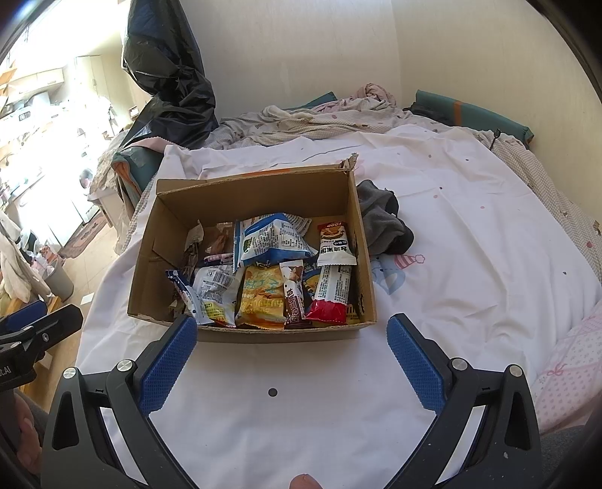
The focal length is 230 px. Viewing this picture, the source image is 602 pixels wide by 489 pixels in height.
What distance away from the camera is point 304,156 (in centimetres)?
71.9

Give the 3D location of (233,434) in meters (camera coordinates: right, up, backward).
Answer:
(-0.063, -0.198, -0.185)

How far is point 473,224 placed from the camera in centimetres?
33.9

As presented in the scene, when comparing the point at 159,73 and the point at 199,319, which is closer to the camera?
the point at 199,319

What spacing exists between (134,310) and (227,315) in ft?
0.399

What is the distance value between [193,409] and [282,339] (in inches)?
5.64

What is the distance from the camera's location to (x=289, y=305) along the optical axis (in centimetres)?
25.1

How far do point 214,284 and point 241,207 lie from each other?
12.0cm

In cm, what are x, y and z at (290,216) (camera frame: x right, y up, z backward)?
(-0.2, 4.8, -32.1)

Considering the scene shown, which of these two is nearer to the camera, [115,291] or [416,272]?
[416,272]

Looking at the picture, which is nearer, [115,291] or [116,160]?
[115,291]

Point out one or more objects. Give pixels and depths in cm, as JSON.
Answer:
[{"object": "cardboard box", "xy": [165, 240], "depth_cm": 31.3}]

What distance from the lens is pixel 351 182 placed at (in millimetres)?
257

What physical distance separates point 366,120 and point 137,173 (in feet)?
2.960

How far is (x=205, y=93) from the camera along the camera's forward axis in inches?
31.72

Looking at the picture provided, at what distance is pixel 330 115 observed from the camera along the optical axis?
0.868 meters

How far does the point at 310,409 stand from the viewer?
20.4 cm

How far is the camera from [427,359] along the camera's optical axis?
0.224 feet
